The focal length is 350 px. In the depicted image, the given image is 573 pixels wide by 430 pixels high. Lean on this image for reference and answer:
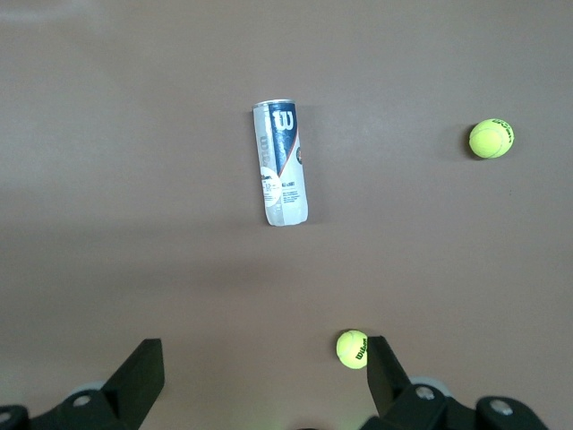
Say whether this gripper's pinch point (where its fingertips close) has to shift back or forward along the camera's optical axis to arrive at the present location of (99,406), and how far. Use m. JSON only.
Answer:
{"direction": "back", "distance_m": 0.063}

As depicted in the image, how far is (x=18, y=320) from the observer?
2.327 ft

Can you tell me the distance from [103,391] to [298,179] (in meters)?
0.496

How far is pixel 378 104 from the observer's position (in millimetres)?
625

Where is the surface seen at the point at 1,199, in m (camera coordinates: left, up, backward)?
(0.561, 0.033, -0.670)

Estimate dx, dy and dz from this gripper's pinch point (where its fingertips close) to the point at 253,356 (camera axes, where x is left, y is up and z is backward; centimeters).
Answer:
(6.0, -22.8, -54.5)

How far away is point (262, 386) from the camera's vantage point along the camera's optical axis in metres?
0.719

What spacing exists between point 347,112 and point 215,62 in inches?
10.06

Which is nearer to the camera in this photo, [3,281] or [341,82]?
[341,82]

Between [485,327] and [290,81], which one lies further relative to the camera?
[485,327]

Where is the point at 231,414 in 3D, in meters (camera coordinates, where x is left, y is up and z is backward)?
(0.121, -0.421, -0.731)

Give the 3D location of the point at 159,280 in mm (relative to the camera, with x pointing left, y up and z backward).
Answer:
(256, -128, -688)

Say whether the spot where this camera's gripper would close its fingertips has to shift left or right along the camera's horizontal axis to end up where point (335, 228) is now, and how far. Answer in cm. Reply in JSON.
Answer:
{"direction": "right", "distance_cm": 10.0}

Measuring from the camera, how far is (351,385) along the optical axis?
2.338 feet

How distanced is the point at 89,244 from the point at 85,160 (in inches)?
6.40

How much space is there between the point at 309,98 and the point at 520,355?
0.657 metres

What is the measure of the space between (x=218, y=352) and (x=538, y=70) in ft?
2.627

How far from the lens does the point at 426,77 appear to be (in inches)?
24.19

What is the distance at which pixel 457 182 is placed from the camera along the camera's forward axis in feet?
2.106

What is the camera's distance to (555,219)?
0.645 meters

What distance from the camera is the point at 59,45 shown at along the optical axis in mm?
622

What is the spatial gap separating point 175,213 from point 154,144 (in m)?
0.135

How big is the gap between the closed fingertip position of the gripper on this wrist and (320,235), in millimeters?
507

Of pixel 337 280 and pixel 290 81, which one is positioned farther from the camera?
pixel 337 280

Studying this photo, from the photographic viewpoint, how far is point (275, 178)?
1.903 feet
